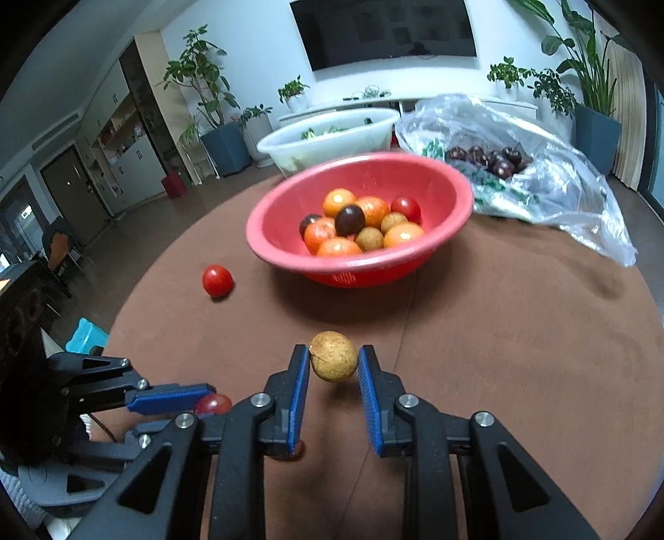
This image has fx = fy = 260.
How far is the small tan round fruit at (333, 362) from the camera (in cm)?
12.7
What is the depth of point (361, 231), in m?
0.215
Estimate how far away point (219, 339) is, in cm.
20.6
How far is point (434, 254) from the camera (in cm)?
21.5
